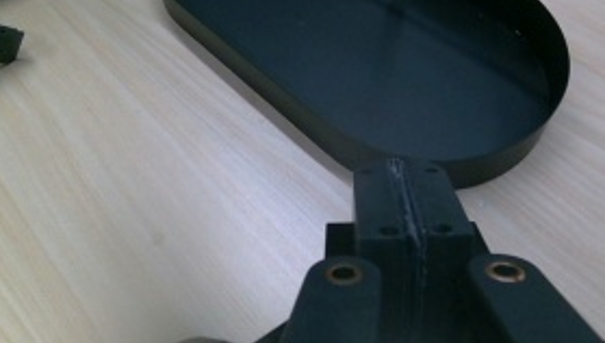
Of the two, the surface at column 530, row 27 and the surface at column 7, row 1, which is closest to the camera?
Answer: Pretty sure it's the surface at column 530, row 27.
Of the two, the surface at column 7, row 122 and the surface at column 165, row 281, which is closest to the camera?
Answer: Pretty sure it's the surface at column 165, row 281.
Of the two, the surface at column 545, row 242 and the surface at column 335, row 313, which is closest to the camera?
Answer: Pretty sure it's the surface at column 335, row 313.
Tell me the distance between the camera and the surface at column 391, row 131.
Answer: Maybe 25.9 centimeters.
